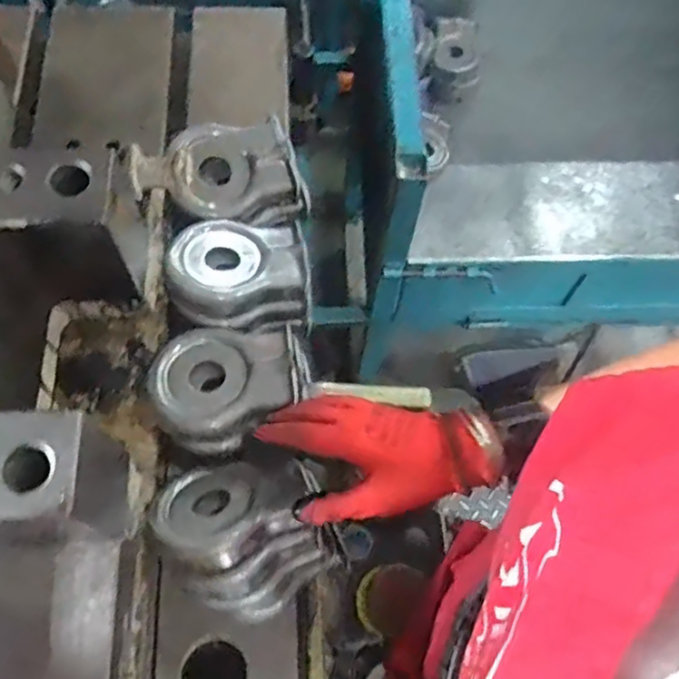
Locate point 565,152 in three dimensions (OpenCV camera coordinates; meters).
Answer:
(0.532, -0.442, 1.518)

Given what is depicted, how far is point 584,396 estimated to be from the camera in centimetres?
35.6

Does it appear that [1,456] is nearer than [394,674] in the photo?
Yes

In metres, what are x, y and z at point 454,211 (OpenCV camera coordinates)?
(0.207, -0.230, 1.163)

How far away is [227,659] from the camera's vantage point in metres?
0.512

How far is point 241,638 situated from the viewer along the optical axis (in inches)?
20.33

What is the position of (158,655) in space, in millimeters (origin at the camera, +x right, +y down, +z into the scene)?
(-141, 246, 500)

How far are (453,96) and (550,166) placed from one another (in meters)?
0.232

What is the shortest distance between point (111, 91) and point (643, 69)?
40.13 inches

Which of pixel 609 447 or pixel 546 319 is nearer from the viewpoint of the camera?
pixel 609 447

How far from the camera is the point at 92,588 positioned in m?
0.407

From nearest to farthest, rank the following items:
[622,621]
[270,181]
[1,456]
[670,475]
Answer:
[622,621] → [670,475] → [1,456] → [270,181]

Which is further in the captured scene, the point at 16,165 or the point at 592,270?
the point at 592,270

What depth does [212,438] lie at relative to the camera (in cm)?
51.9

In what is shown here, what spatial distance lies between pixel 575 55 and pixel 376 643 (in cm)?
120.9

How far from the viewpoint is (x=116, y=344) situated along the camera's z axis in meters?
0.569

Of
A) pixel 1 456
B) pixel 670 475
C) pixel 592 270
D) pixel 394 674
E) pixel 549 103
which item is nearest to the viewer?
pixel 670 475

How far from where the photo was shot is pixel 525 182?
1.191 m

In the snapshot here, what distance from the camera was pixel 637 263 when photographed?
0.918 meters

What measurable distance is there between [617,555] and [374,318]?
85.3cm

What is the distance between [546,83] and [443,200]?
0.456 m

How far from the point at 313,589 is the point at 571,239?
0.847 metres

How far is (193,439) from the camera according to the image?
20.47 inches
